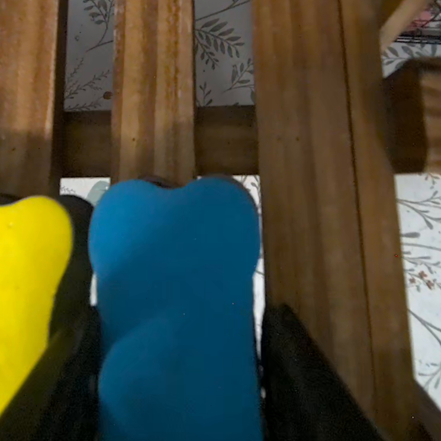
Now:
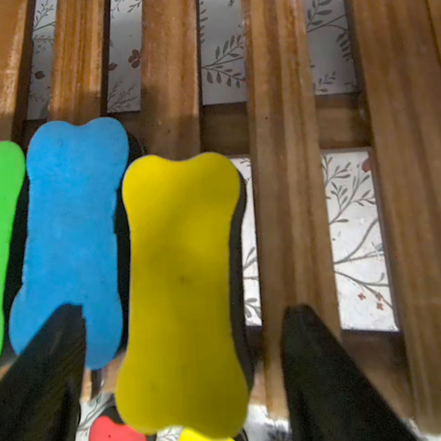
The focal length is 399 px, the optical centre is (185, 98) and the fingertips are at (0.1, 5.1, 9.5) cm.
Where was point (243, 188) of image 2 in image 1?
[79, 246]
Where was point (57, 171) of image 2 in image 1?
out of view
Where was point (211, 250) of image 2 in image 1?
[27, 331]
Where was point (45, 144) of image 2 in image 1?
out of view
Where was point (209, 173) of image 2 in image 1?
[33, 225]
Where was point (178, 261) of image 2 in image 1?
out of view
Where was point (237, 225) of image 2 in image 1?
[74, 291]
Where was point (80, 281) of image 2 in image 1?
out of view
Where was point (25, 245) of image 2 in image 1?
out of view
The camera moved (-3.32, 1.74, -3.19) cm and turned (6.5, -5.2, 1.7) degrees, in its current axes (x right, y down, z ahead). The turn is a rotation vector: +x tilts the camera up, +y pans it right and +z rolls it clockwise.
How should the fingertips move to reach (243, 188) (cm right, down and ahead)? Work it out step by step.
Same point in image 1: (79, 246)
Lens distortion: small
Corrected for the turn = (79, 246) rotated by (-6.5, 5.2, -1.7) degrees = (118, 299)
Shift in x = 118 − 243 = -125 px
Pixels from centre = 118 − 185 = -67 px
Depth = (focal length × move right − pixels from centre × move ahead) ÷ shift = (399 × (-3.32) − (-67) × (-3.19)) ÷ (-125) = (-1324.68 − 213.73) ÷ (-125) = -1538.41 ÷ (-125) = 12.3 cm
Right of the camera ≈ 1.8 cm
Down from the camera ≈ 2.6 cm
Offset = (right, down, depth) − fingertips = (1.8, 2.6, 12.3) − (0.1, 5.1, 9.5) = (1.7, -2.5, 2.8) cm
Between the fingers? no
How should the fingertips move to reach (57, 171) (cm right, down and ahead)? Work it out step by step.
Same point in image 1: out of view, so can't triangulate
Depth ≈ 13.7 cm
Right of the camera ≈ -4.4 cm
Down from the camera ≈ 2.3 cm
Offset = (right, down, depth) − fingertips = (-4.4, 2.3, 13.7) − (0.1, 5.1, 9.5) = (-4.5, -2.8, 4.2) cm
Between the fingers? no
